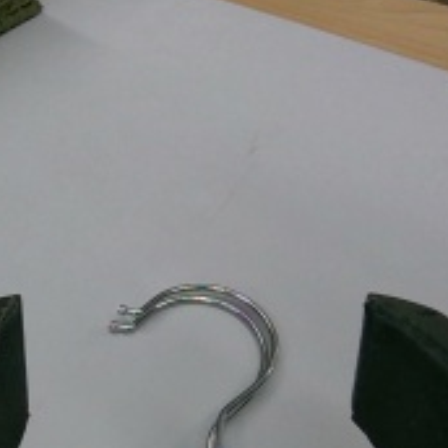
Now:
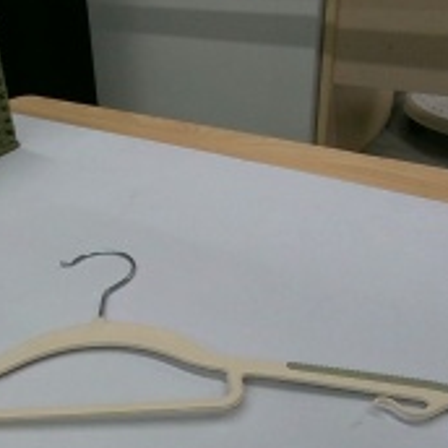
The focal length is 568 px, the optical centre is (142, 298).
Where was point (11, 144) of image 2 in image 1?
[27, 8]
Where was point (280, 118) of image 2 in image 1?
out of view
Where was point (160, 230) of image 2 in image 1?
[317, 247]
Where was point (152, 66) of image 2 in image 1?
out of view
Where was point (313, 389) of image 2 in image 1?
out of view
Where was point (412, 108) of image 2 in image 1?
out of view
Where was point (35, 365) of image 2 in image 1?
out of view
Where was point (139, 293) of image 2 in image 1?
[292, 439]
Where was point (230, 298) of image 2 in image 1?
out of view
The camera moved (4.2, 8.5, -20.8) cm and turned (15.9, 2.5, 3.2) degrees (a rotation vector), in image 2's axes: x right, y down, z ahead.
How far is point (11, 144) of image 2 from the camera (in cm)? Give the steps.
Same point in image 1: (27, 8)
Lens distortion: small
Without the rotation = (27, 8) rotated by (-15.9, -2.5, -3.2) degrees = (2, 191)
Shift in y = 191 - 144 = 47 px
Pixels from centre = 191 - 298 = -107 px
Depth = (focal length · move down - pixels from centre · move ahead) / shift = (568 · 8.5 - (-107) · (-20.8)) / 47 = (4828 - 2225.6) / 47 = 2602.4 / 47 = 55.4 cm
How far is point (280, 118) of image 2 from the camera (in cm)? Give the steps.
Same point in image 1: out of view, so can't triangulate
Estimated depth ≈ 156.2 cm
